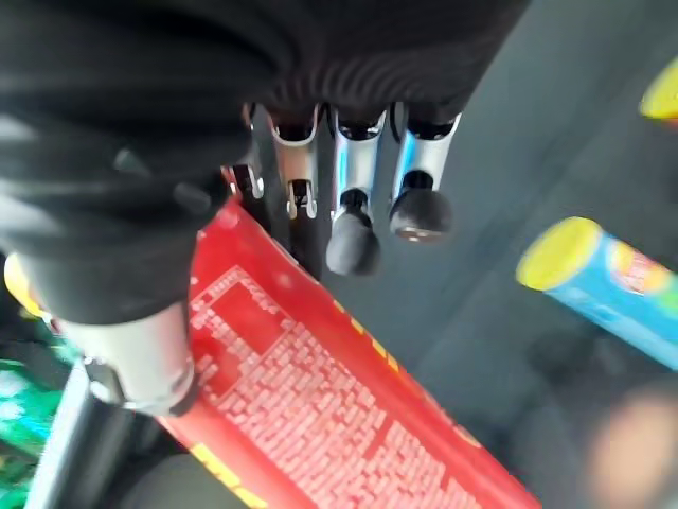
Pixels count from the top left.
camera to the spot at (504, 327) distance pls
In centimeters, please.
The spot at (504, 327) sits about 52.8 cm away.
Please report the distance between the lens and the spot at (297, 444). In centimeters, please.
Around 9.6 cm.
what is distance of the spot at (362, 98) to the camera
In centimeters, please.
7.0 cm or so.
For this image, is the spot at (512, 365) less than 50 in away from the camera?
yes
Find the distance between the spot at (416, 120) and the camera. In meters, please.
0.119 m or so.
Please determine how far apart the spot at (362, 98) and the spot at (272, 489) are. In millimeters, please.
102 mm
